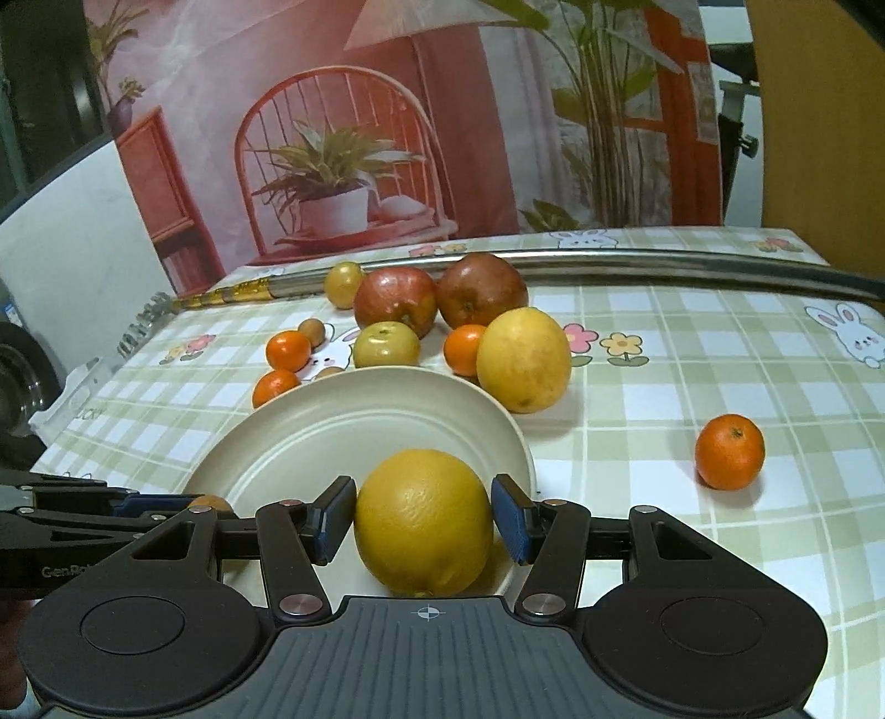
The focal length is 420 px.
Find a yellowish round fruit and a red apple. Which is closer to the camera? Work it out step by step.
Yellowish round fruit: pixel (524, 358), depth ≈ 21.2 cm
Red apple: pixel (394, 293), depth ≈ 30.2 cm
Compare the depths: 21.2 < 30.2
Closer to the camera: yellowish round fruit
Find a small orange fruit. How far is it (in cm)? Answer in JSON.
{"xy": [729, 450], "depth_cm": 14.9}
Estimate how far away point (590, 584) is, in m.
0.147
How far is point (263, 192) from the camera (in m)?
0.723
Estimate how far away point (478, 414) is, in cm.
21.9
